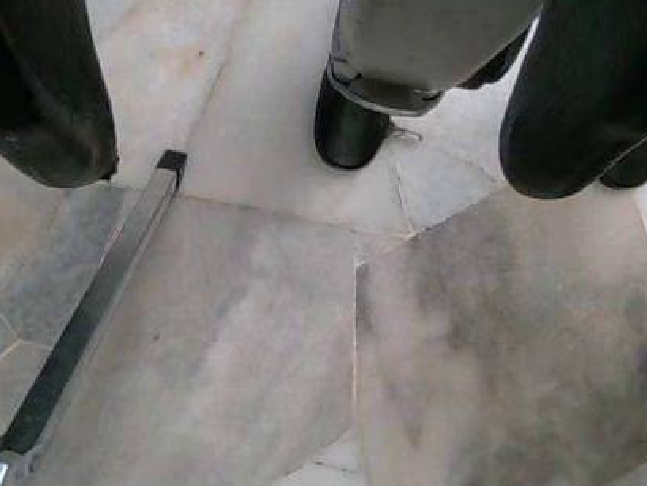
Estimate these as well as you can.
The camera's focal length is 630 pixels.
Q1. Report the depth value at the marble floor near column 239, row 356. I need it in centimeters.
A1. about 62.1 centimeters

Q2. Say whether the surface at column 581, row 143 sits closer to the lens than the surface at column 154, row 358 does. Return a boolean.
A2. true

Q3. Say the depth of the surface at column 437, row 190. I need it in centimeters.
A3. about 63.6 centimeters

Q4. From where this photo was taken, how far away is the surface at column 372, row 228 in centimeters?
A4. about 63.0 centimeters

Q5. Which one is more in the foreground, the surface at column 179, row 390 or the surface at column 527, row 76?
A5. the surface at column 527, row 76

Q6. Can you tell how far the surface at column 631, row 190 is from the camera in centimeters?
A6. about 65.1 centimeters

